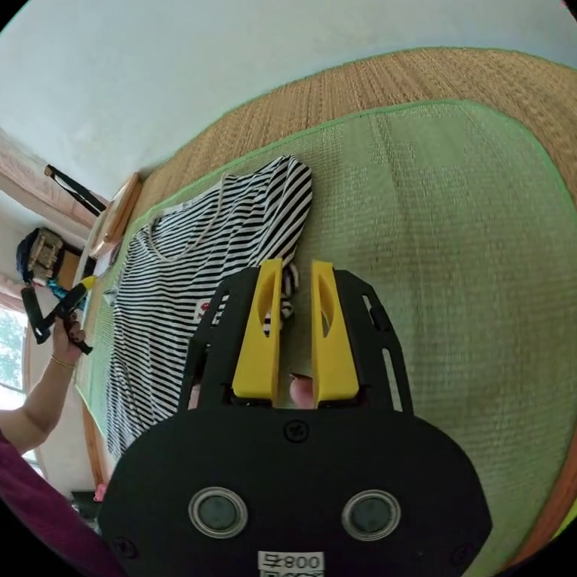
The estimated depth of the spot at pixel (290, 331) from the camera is 23.8 cm.
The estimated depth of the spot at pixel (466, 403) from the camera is 12.8 cm.
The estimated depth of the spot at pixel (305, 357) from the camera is 22.0 cm.
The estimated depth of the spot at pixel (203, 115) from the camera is 55.6 cm.
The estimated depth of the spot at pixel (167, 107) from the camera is 50.8 cm.
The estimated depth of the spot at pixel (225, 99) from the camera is 50.1 cm.
